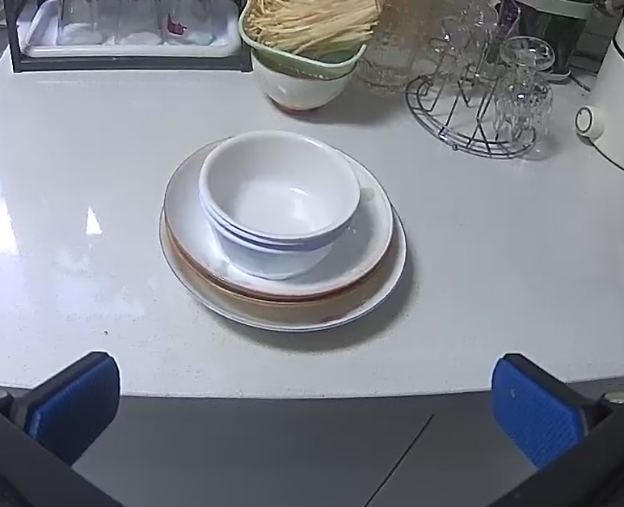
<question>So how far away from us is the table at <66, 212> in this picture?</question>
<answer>51.2 centimeters.</answer>
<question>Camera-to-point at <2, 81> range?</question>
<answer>62.9 centimeters.</answer>
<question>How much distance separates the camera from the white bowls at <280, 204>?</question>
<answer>49.7 centimeters.</answer>
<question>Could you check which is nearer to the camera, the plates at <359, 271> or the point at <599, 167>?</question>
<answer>The plates at <359, 271>.</answer>
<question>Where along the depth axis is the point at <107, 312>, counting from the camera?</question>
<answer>45.1 centimeters.</answer>
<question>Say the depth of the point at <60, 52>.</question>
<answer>65.5 centimeters.</answer>
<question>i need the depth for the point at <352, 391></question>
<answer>43.9 centimeters.</answer>
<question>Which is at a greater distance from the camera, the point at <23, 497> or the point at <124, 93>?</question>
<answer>The point at <124, 93>.</answer>
